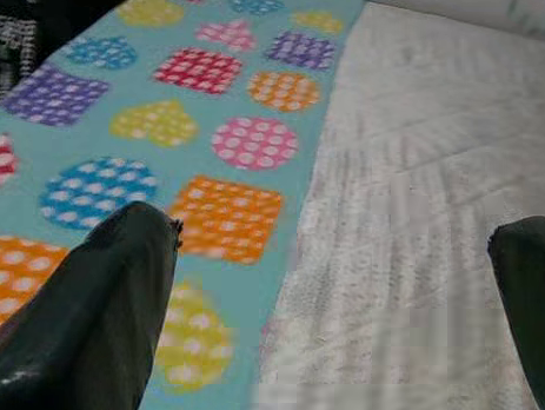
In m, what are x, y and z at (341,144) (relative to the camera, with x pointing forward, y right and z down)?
(0.741, 0.108, -0.093)

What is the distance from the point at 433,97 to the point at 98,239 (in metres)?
0.899

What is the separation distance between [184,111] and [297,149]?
191 millimetres

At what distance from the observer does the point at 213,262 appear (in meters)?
0.541

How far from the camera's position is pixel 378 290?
1.748 ft

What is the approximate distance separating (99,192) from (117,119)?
0.163 metres

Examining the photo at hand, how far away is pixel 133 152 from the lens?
0.678 meters

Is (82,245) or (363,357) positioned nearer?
(82,245)

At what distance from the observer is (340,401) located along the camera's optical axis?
1.421 feet

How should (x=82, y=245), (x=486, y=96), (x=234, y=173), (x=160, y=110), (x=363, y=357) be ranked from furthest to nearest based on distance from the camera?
(x=486, y=96)
(x=160, y=110)
(x=234, y=173)
(x=363, y=357)
(x=82, y=245)

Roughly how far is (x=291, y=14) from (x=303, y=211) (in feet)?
2.058

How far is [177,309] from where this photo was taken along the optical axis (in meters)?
0.489

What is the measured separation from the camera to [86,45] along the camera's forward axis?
0.871 metres

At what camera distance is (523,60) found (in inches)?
42.12

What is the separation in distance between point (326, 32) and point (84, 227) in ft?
2.294

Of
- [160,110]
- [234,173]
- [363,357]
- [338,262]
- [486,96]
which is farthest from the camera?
[486,96]

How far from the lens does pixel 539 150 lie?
31.11 inches

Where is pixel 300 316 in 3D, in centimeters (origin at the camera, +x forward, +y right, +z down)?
(49.8, 3.0, 11.6)

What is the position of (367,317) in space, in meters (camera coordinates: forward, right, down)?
(0.504, 0.101, 0.119)

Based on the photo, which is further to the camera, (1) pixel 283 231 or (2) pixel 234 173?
(2) pixel 234 173

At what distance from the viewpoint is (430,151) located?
0.752 meters

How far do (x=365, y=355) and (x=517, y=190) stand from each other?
1.290ft

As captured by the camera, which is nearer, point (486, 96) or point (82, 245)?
point (82, 245)
